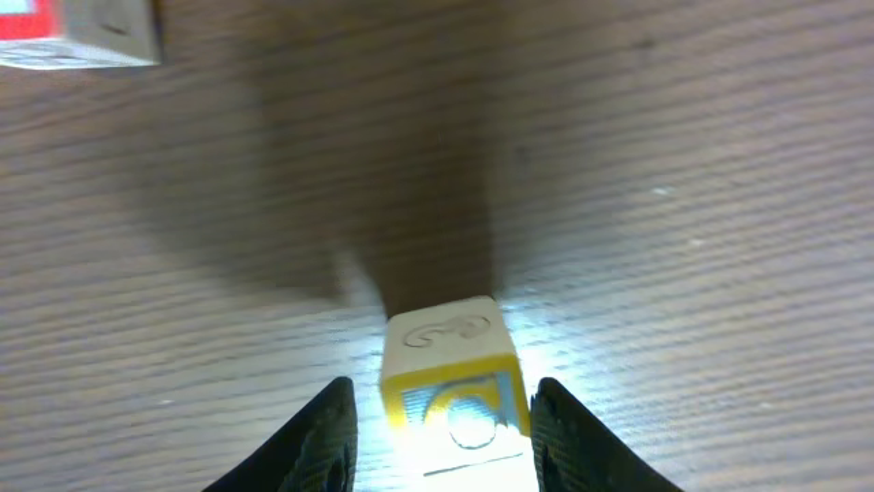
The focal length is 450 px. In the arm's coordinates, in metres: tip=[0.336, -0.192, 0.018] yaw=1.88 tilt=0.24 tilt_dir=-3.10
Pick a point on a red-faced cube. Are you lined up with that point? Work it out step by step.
Red-faced cube: pixel (75, 32)
Where the gripper would land: (435, 404)
Error right in the image ≈ -0.063 m
Error up in the image ≈ 0.073 m
Image right, in the arm's axes = (cos(yaw), sin(yaw)) = (cos(1.88), sin(1.88)) = (-0.304, 0.953)
Image up, in the arm's axes = (-sin(yaw), cos(yaw)) = (-0.953, -0.304)
Move = error right × image right + error up × image up = -0.063 × (-0.304, 0.953) + 0.073 × (-0.953, -0.304) = (-0.050, -0.082) m
Target = tip + move = (0.336, -0.192) + (-0.050, -0.082) = (0.286, -0.274) m
Distance to move = √((-0.050)² + (-0.082)²) = 0.096 m
Lined up (within 0.02 m)? 0.096 ≥ 0.02, so no
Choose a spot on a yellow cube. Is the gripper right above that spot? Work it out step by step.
Yellow cube: pixel (455, 397)
Where the gripper would land: (435, 404)
Error right in the image ≈ 0.004 m
Error up in the image ≈ 0.005 m
Image right, in the arm's axes = (cos(yaw), sin(yaw)) = (cos(1.88), sin(1.88)) = (-0.304, 0.953)
Image up, in the arm's axes = (-sin(yaw), cos(yaw)) = (-0.953, -0.304)
Move = error right × image right + error up × image up = 0.004 × (-0.304, 0.953) + 0.005 × (-0.953, -0.304) = (-0.006, 0.002) m
Target = tip + move = (0.336, -0.192) + (-0.006, 0.002) = (0.330, -0.190) m
Distance to move = √((-0.006)² + 0.002²) = 0.006 m
Lined up (within 0.02 m)? 0.006 < 0.02, so yes
